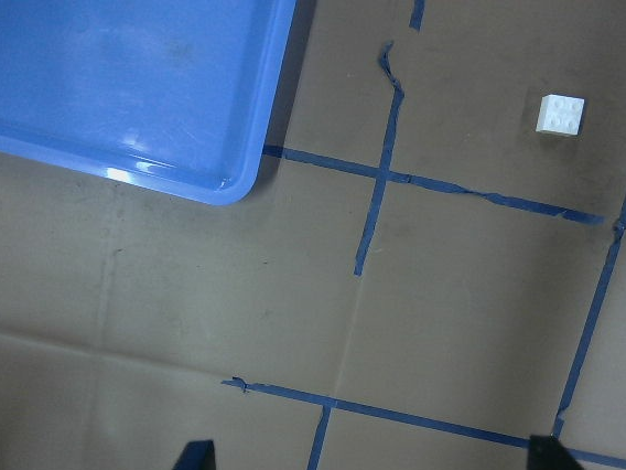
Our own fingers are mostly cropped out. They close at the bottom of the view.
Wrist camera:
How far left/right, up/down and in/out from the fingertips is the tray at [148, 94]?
left by 18.7 cm, up by 19.0 cm, forward by 34.4 cm

